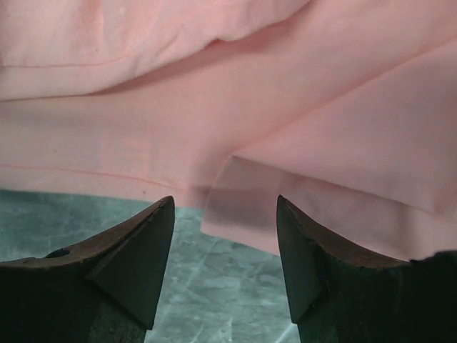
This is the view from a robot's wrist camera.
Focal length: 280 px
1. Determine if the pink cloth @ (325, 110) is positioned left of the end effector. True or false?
false
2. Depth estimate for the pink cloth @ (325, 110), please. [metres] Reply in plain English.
The pink cloth @ (325, 110) appears at a camera distance of 0.148 metres.
